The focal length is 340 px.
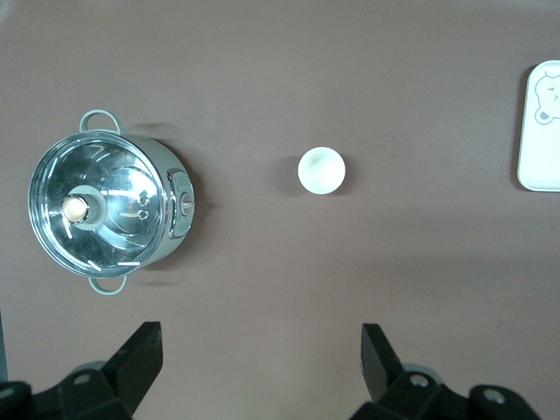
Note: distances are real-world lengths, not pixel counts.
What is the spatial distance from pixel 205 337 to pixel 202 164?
1.163 ft

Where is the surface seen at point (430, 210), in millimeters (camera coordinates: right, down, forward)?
(274, -6, 629)

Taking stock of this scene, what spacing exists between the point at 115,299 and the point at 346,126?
1.936 feet

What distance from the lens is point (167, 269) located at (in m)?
0.694

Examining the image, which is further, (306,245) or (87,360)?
(87,360)

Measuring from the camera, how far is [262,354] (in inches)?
27.32

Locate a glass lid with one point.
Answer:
(101, 205)

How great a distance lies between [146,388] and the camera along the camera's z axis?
0.134m

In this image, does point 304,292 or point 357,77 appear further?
point 304,292

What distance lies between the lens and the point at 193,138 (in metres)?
0.659

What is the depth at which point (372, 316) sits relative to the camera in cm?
66.2

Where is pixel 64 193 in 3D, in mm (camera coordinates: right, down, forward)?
(-372, -34, 572)

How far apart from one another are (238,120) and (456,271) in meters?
0.502

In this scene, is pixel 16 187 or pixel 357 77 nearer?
pixel 357 77

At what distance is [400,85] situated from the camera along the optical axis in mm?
610

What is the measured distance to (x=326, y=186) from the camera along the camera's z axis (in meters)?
0.576

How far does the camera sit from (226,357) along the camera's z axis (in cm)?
70.3

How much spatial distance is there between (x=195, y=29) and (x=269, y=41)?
143mm
